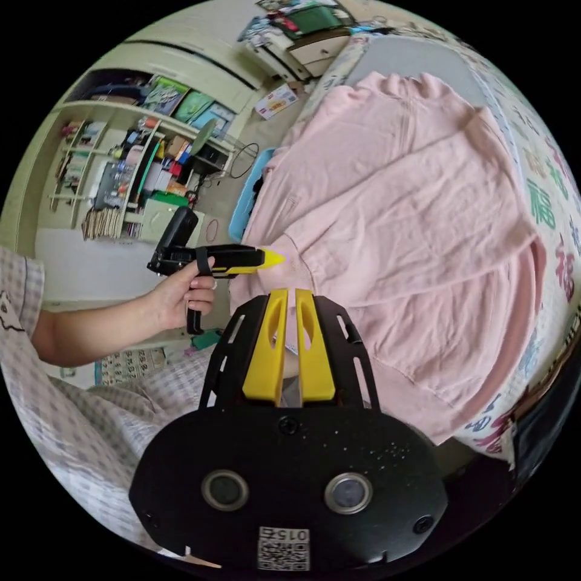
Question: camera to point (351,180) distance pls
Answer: I'd estimate 12 inches.

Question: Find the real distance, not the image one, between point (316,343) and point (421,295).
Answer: It's about 11 inches.

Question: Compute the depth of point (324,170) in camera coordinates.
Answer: About 14 inches from the camera.

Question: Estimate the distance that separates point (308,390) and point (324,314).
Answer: Straight line: 2 inches.

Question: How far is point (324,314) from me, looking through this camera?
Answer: Point (324,314) sits about 4 inches away.

